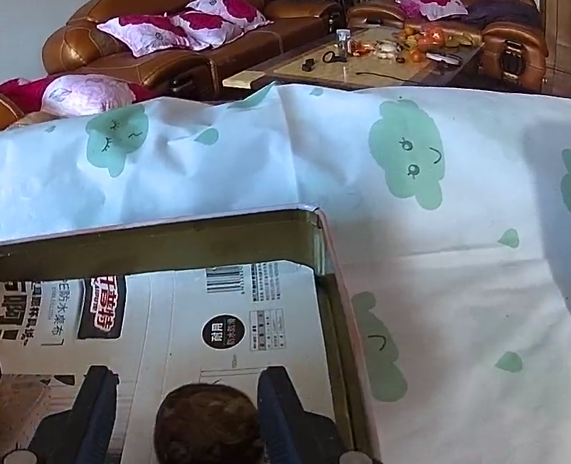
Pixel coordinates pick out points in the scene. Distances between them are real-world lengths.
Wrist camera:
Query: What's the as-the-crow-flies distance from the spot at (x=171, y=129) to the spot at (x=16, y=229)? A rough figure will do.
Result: 119 millimeters
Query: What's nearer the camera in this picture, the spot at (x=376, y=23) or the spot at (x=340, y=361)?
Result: The spot at (x=340, y=361)
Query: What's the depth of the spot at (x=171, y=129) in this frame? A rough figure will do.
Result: 254 millimeters
